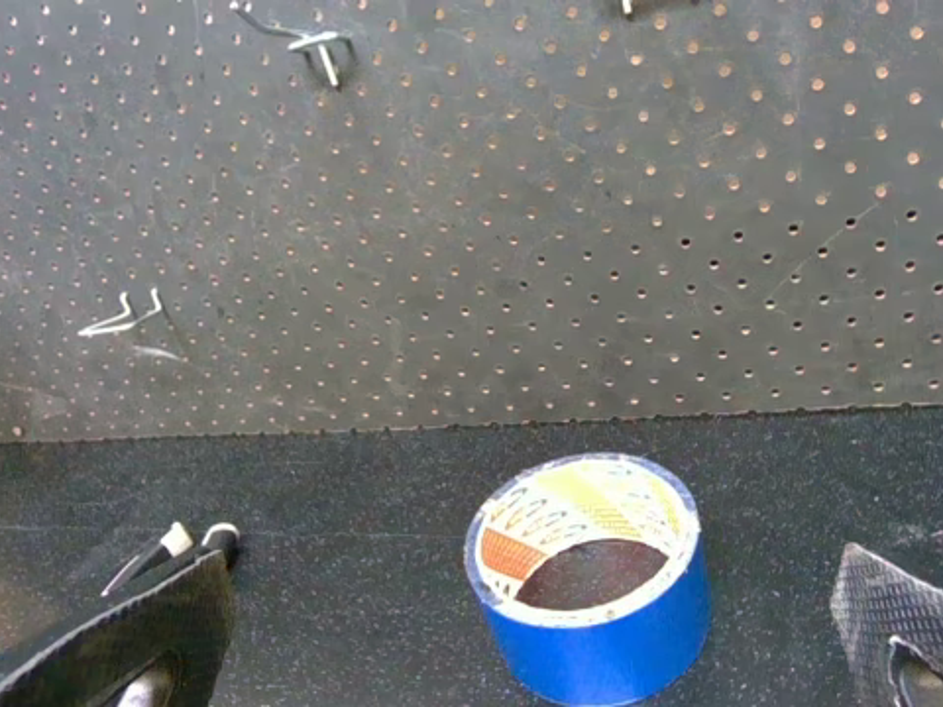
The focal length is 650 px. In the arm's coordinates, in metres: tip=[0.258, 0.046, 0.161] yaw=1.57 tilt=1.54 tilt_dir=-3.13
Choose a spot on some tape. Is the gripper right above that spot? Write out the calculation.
Tape: at (586, 576)
Spot straight below the gripper: below the picture
Gap right in the picture: about -0.013 m
Gap up in the picture: about 0.132 m
Picture right, in the arm's axes = (cos(yaw), sin(yaw)) = (cos(1.57), sin(1.57)) = (0.001, 1.000)
Picture up, in the arm's axes = (-sin(yaw), cos(yaw)) = (-1.000, 0.001)
Move = gap right * picture right + gap up * picture up = -0.013 * (0.001, 1.000) + 0.132 * (-1.000, 0.001) = (-0.132, -0.013) m
Target = tip + move = (0.258, 0.046) + (-0.132, -0.013) = (0.126, 0.033) m
Distance to move = sqrt((-0.132)^2 + (-0.013)^2) = 0.133 m
Lined up (within 0.02 m)? 0.133 >= 0.02, so no
